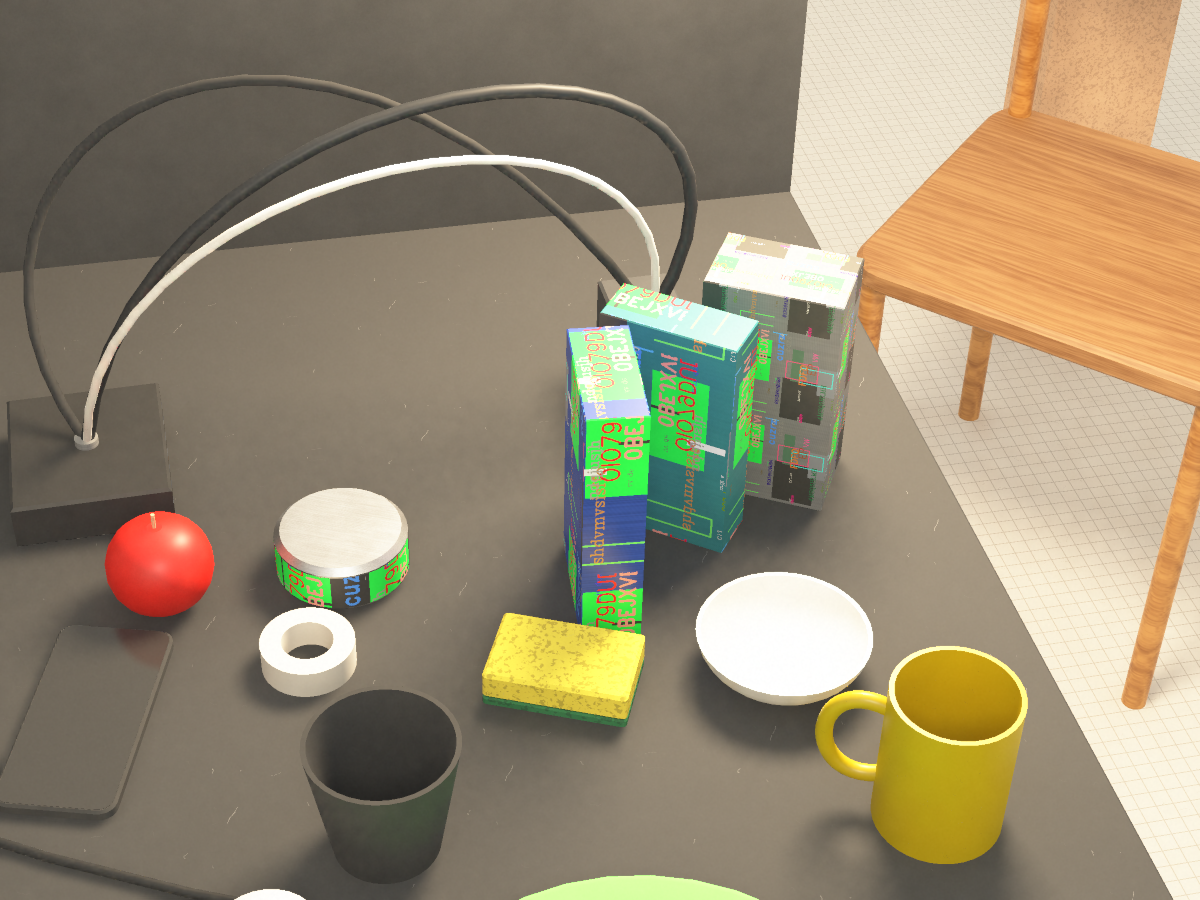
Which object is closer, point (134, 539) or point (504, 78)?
point (134, 539)

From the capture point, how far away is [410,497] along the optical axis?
4.599 feet

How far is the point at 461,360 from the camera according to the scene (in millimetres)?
1522

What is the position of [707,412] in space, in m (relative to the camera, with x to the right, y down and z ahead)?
(0.067, -0.023, 1.299)

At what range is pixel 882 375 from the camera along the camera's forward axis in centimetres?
151.8

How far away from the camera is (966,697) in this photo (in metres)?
1.183

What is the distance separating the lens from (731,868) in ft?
3.813

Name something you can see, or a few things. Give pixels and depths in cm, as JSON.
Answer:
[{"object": "phone", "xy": [85, 723], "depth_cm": 122.5}, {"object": "cup", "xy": [383, 765], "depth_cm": 117.9}]

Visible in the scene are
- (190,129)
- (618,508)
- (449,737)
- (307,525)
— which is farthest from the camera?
(190,129)

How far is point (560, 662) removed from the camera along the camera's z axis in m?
1.249

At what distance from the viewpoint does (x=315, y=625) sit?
1281mm

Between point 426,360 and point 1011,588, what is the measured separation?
47.59 inches

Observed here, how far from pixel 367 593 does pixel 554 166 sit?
11.54 inches

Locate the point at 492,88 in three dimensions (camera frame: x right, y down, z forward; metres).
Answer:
(-0.067, -0.226, 1.310)

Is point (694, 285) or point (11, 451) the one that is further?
point (694, 285)

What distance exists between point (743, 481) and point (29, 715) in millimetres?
469

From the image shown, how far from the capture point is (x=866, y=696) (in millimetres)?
1150

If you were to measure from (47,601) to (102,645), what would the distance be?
6.5cm
